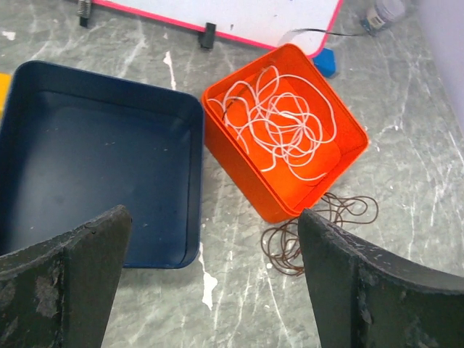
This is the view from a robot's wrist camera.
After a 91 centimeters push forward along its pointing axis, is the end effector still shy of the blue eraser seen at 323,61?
no
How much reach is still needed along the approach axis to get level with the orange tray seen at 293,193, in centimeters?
17.0 centimeters
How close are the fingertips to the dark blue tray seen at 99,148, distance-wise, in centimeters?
24.2 centimeters
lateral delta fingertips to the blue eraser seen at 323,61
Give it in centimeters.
right: 16.0 centimeters
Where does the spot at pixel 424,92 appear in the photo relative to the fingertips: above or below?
above
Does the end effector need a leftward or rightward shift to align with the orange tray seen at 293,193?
right
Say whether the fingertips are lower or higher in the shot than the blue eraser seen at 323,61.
lower
